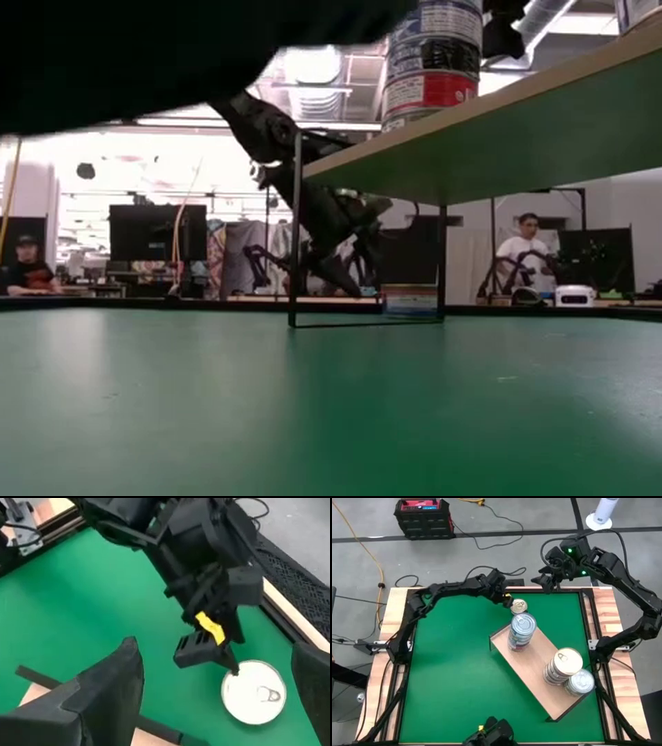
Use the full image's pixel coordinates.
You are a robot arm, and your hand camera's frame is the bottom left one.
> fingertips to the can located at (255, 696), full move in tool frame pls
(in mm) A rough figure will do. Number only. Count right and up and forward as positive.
72, -199, 227
